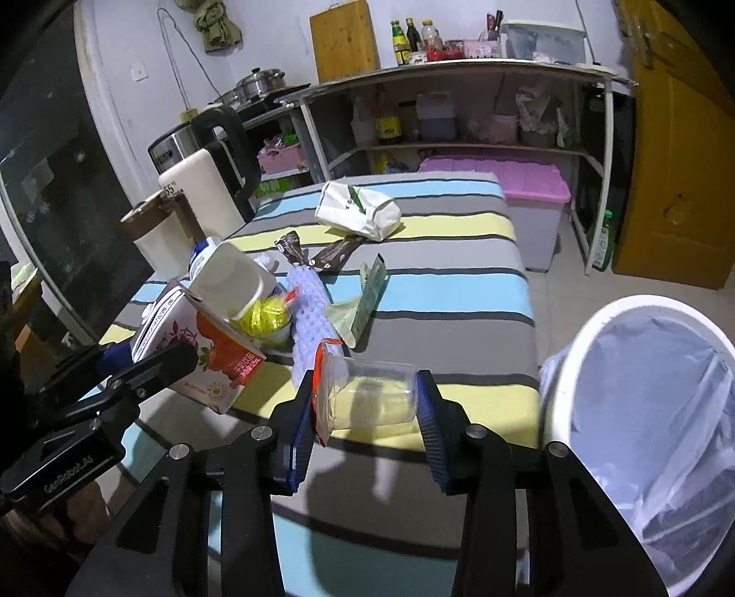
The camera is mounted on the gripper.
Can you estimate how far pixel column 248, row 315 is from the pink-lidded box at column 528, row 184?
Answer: Straight-line distance, the pink-lidded box at column 528, row 184 to pixel column 248, row 315: 88.4 cm.
